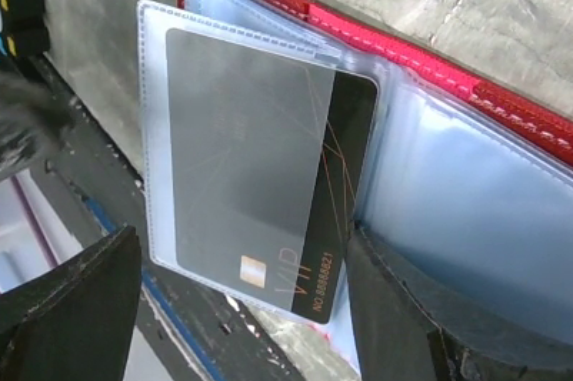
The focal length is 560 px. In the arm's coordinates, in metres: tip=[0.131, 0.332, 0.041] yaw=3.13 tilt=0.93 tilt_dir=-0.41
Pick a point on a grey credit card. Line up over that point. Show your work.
Grey credit card: at (270, 130)
Where the gripper would land: (280, 222)
Gap right in the image ≈ -0.002 m
Gap up in the image ≈ 0.029 m
Image right, in the arm's axes = (cos(yaw), sin(yaw)) = (cos(3.13), sin(3.13)) = (-1.000, 0.012)
Image up, in the arm's axes = (-sin(yaw), cos(yaw)) = (-0.012, -1.000)
Move = gap right × image right + gap up × image up = -0.002 × (-1.000, 0.012) + 0.029 × (-0.012, -1.000) = (0.002, -0.029) m
Target = tip + move = (0.131, 0.332) + (0.002, -0.029) = (0.133, 0.303) m
Length of the move = √(0.002² + (-0.029)²) = 0.029 m
Lined up to begin with (within 0.02 m)? 0.029 ≥ 0.02, so no
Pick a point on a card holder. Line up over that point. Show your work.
Card holder: at (492, 216)
Where the gripper would land: (280, 222)
Gap right in the image ≈ 0.053 m
Gap up in the image ≈ 0.029 m
Image right, in the arm's axes = (cos(yaw), sin(yaw)) = (cos(3.13), sin(3.13)) = (-1.000, 0.012)
Image up, in the arm's axes = (-sin(yaw), cos(yaw)) = (-0.012, -1.000)
Move = gap right × image right + gap up × image up = 0.053 × (-1.000, 0.012) + 0.029 × (-0.012, -1.000) = (-0.053, -0.028) m
Target = tip + move = (0.131, 0.332) + (-0.053, -0.028) = (0.078, 0.304) m
Length of the move = √((-0.053)² + (-0.028)²) = 0.060 m
Lined up to begin with (within 0.02 m)? 0.060 ≥ 0.02, so no
